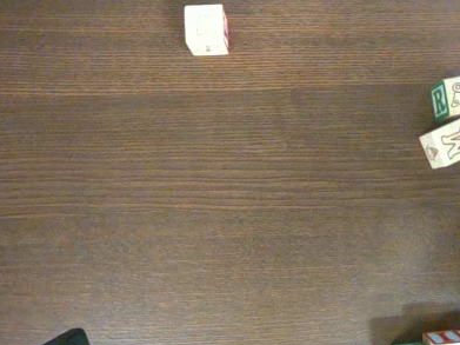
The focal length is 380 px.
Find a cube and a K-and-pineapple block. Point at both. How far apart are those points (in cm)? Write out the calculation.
Cube: pixel (206, 25), depth ≈ 30.2 cm
K-and-pineapple block: pixel (458, 93), depth ≈ 30.1 cm
Difference in the image plane ≈ 20.7 cm
Depth difference = 30.2 - 30.1 = 0.1 cm
Straight-line distance = √(difference in the image plane² + depth difference²) = √(20.7² + 0.1²) = 20.7 cm
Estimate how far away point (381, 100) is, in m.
0.333
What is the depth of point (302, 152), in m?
0.335
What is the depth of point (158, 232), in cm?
33.9
